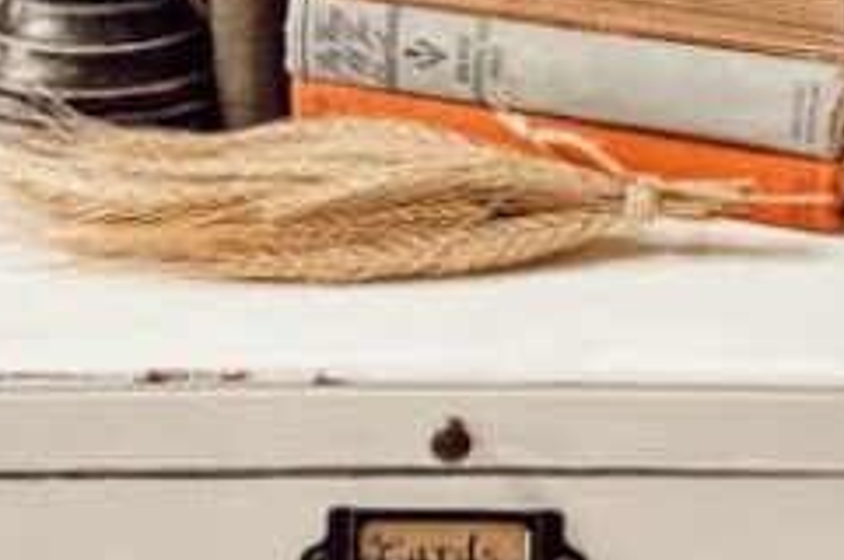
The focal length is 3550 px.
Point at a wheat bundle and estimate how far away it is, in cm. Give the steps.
Position in the image: (323, 197)
Opposite edges: (1, 183), (737, 211)
Span in pixels = sqrt((737 - 1)**2 + (211 - 183)**2) = 737 px
Real span ~ 21.8 cm
Distance = focal length * real span / span in pixels = 3550 * 21.8 / 737 = 105.0 cm
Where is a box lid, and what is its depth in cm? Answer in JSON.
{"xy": [383, 369], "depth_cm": 100.3}
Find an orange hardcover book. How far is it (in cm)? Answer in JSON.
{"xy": [639, 152], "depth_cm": 108.9}
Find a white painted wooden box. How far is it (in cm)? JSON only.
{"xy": [436, 558], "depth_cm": 101.4}
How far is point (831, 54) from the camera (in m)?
1.062
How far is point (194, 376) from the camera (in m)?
1.001
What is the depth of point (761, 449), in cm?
100.8
